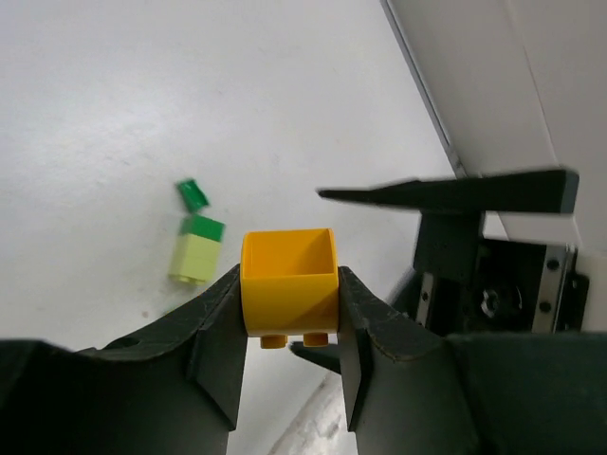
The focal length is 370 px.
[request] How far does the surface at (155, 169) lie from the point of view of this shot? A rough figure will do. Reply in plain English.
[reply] From the lens, the surface at (155, 169) is about 0.35 m away.
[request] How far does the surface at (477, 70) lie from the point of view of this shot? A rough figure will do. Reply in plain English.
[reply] From the lens, the surface at (477, 70) is about 0.64 m away.
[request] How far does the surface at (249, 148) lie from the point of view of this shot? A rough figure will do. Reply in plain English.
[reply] From the lens, the surface at (249, 148) is about 0.42 m away.
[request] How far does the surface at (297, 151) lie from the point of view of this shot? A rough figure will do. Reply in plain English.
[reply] From the lens, the surface at (297, 151) is about 0.46 m away.
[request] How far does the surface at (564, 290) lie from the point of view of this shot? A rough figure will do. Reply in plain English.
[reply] From the lens, the surface at (564, 290) is about 0.17 m away.
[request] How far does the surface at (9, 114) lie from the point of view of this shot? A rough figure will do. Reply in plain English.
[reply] From the lens, the surface at (9, 114) is about 0.29 m away.
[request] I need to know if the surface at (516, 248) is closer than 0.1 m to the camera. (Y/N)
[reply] N
